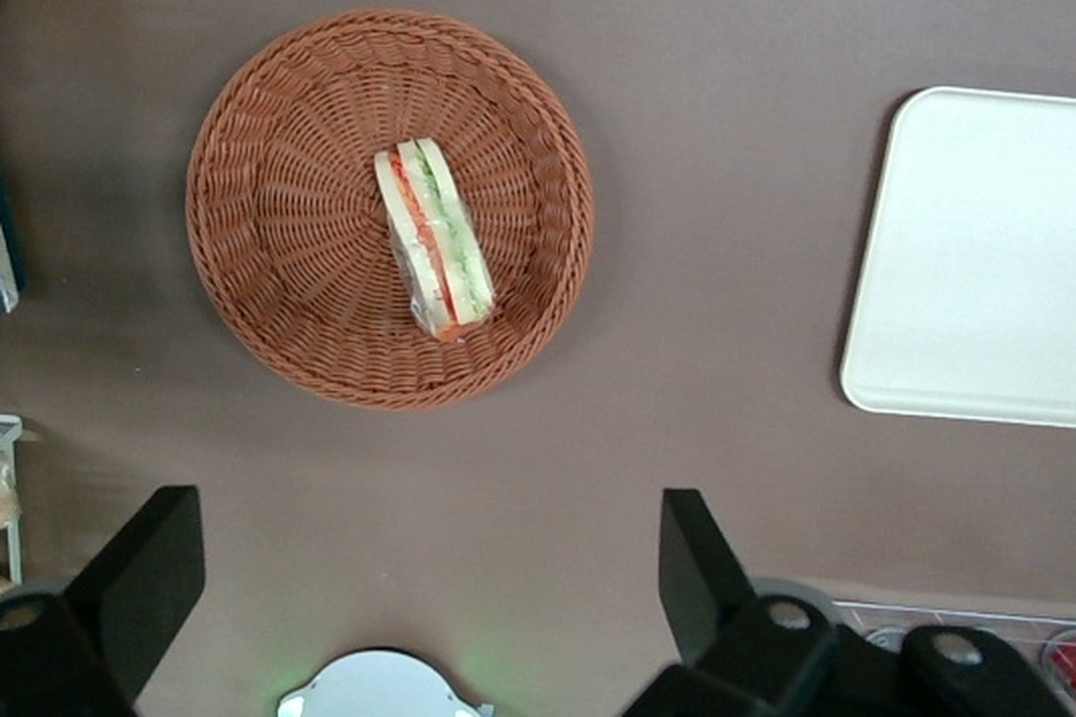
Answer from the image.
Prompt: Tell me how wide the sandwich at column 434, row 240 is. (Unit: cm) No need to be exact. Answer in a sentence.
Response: To fit around the sandwich at column 434, row 240, the fingers should spread 5 cm.

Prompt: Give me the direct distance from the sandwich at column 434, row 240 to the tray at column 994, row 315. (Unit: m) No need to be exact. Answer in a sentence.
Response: The 3D distance between the sandwich at column 434, row 240 and the tray at column 994, row 315 comes to 0.46 m.

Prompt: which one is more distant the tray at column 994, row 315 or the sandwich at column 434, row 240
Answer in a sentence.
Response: Of the tray at column 994, row 315 and the sandwich at column 434, row 240, the one farther from the camera is the tray.

